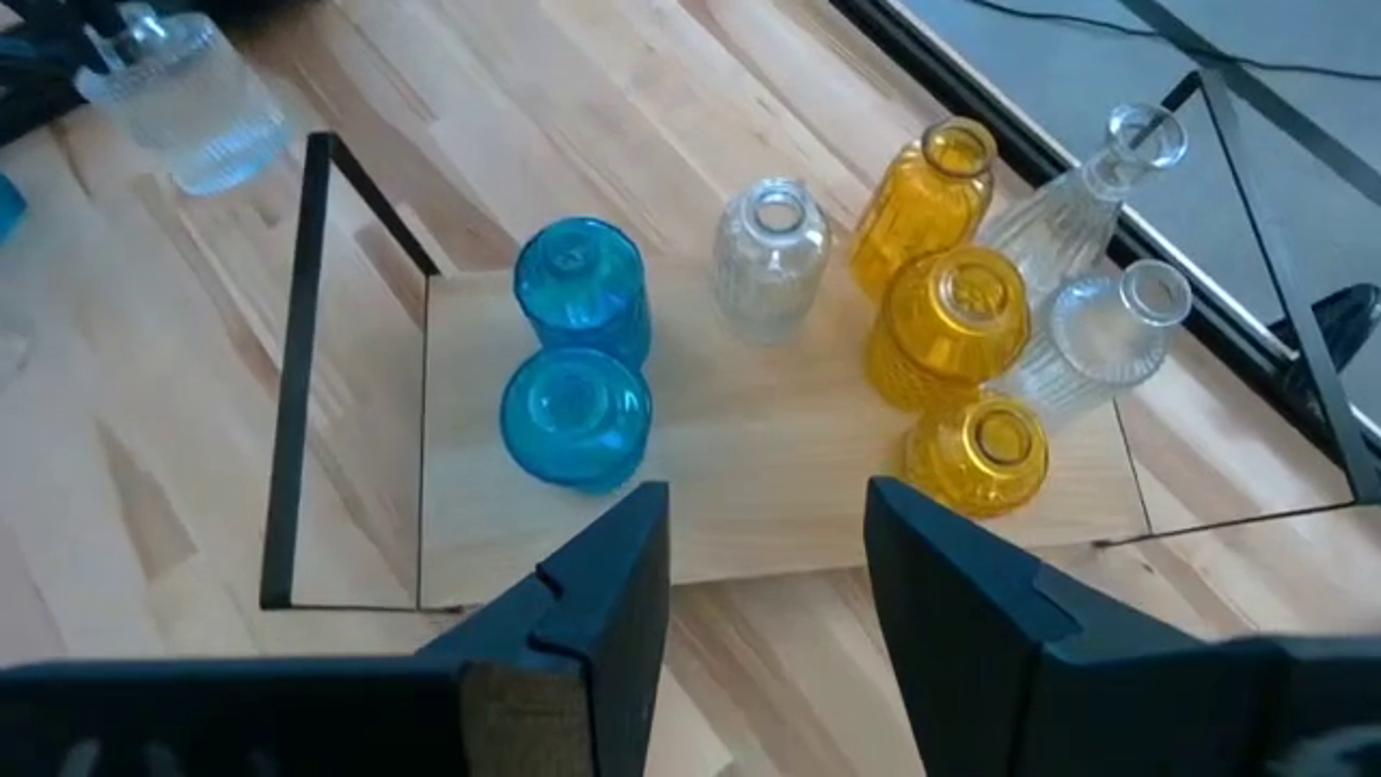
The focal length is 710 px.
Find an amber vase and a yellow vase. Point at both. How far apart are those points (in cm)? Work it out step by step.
Amber vase: pixel (952, 326), depth ≈ 32.0 cm
Yellow vase: pixel (933, 195), depth ≈ 34.8 cm
Gap in the image plane ≈ 6.8 cm
Depth gap = 34.8 − 32.0 = 2.8 cm
Distance = √(gap in the image plane² + depth gap²) = √(6.8² + 2.8²) = 7.4 cm
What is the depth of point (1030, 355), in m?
0.343
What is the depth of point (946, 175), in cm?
33.6
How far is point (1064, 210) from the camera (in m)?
0.343
